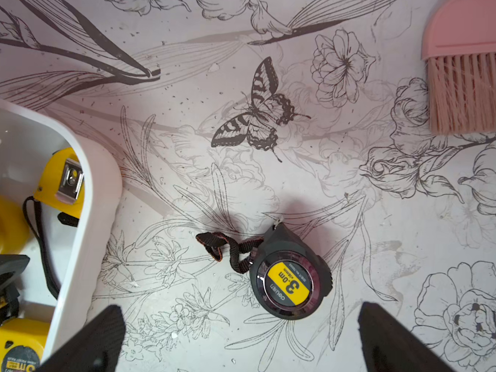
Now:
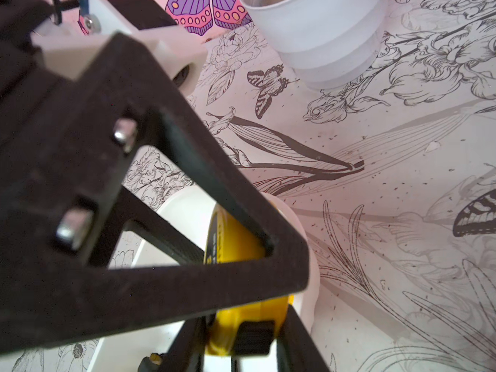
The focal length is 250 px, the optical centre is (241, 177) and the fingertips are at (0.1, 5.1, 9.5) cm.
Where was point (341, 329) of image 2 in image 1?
[130, 213]
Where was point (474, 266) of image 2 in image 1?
[217, 168]
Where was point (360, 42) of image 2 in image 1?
out of view
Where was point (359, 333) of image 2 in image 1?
[141, 214]
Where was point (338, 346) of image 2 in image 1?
[126, 224]
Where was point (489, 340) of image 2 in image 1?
[213, 211]
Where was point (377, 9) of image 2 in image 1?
out of view
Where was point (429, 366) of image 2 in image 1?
[181, 229]
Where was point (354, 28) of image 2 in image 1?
out of view
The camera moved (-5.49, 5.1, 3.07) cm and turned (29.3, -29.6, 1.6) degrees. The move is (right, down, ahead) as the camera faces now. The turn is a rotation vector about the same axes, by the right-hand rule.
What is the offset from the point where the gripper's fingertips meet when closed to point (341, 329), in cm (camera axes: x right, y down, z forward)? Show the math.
In image 1: (130, 213)
Lens distortion: small
Without the rotation = (130, 213) rotated by (-29.3, 29.6, -1.6) degrees = (263, 362)
Parallax in x = 263 - 341 = -78 px
Pixels from centre = 263 - 241 = 22 px
Depth = (focal length · move right - pixels from centre · move ahead) / parallax = (250 · (-5.49) - 22 · 3.07) / (-78) = (-1372.5 - 67.54) / (-78) = -1440.04 / (-78) = 18.5 cm
Right of the camera ≈ 7.5 cm
Down from the camera ≈ 10.5 cm
From the fingertips = (right, down, depth) - fingertips = (7.5, 10.5, 18.5) - (0.1, 5.1, 9.5) = (7.4, 5.4, 9.0) cm
Would the fingertips close on that exact spot? no
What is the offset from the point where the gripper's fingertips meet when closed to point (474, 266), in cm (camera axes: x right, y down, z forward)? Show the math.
In image 1: (217, 168)
Lens distortion: small
Without the rotation = (217, 168) rotated by (-29.3, 29.6, -1.6) degrees = (364, 314)
Parallax in x = 364 - 474 = -110 px
Pixels from centre = 364 - 241 = 123 px
Depth = (focal length · move right - pixels from centre · move ahead) / parallax = (250 · (-5.49) - 123 · 3.07) / (-110) = (-1372.5 - 377.61) / (-110) = -1750.11 / (-110) = 15.9 cm
Right of the camera ≈ 14.9 cm
Down from the camera ≈ 5.3 cm
From the fingertips = (right, down, depth) - fingertips = (14.9, 5.3, 15.9) - (0.1, 5.1, 9.5) = (14.8, 0.2, 6.4) cm
Would the fingertips close on that exact spot? no
